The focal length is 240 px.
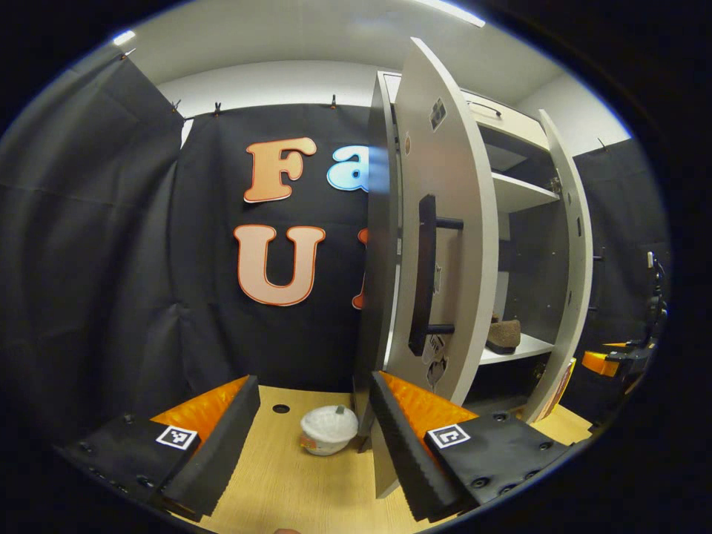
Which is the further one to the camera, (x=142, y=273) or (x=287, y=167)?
(x=287, y=167)

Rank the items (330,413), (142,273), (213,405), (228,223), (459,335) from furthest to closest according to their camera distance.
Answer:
(228,223), (142,273), (330,413), (459,335), (213,405)

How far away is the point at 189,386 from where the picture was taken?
0.695 m

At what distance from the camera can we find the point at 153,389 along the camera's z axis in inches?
19.80

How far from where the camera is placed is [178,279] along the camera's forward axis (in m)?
0.718

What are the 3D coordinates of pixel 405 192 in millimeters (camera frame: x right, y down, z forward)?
(93, -151, 407)

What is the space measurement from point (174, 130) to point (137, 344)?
1.096m

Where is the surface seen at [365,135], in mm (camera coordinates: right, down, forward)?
(65, -623, 859)

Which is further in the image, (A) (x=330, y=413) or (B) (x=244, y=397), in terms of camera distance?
(A) (x=330, y=413)

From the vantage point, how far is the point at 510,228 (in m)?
0.719

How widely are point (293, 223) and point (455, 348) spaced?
75.2 centimetres

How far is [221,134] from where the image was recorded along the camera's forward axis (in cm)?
82.3

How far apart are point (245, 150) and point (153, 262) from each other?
2.132ft

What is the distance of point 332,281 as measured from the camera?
0.825 meters

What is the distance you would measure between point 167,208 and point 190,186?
0.143 meters

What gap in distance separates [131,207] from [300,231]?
638mm

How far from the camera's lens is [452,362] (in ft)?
0.594

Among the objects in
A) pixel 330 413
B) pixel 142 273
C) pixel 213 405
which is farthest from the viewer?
pixel 142 273

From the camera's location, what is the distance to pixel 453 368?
17.6 centimetres

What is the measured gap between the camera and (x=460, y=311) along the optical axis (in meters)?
0.187

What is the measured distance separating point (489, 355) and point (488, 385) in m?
0.261

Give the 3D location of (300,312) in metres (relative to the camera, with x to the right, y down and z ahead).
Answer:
(-0.197, 0.189, 0.829)
